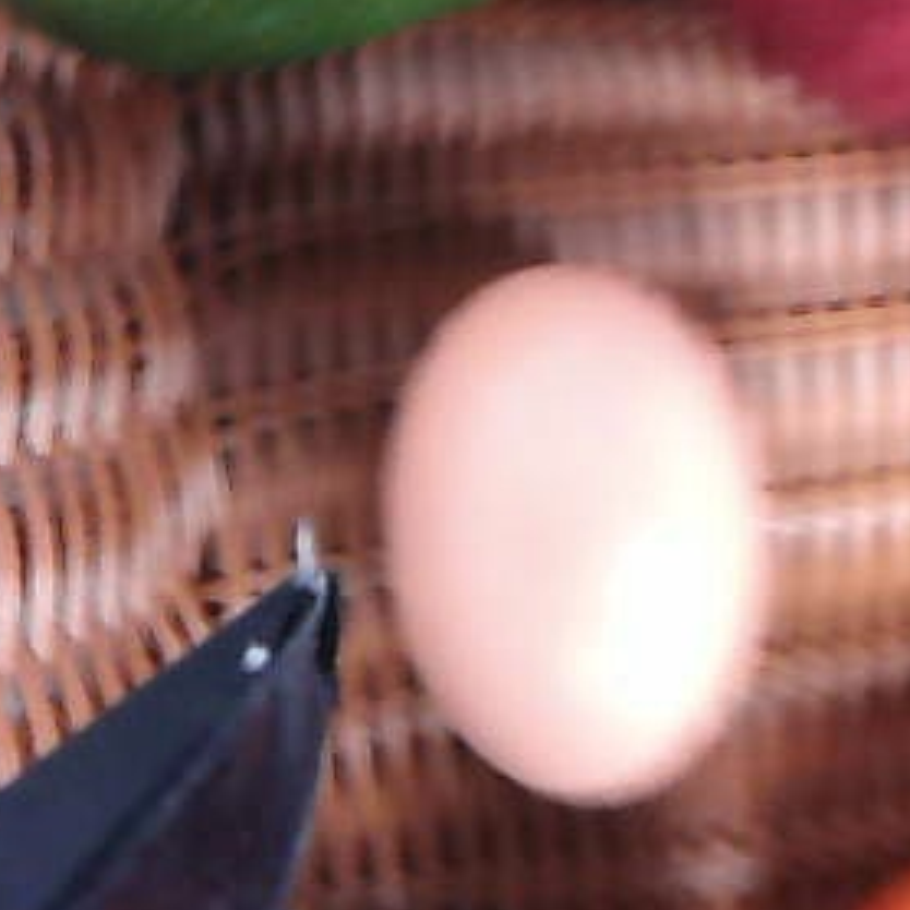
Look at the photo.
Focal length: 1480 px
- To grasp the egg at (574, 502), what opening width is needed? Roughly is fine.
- approximately 4cm
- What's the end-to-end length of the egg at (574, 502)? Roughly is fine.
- approximately 6cm
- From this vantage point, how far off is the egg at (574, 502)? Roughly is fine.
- approximately 16cm
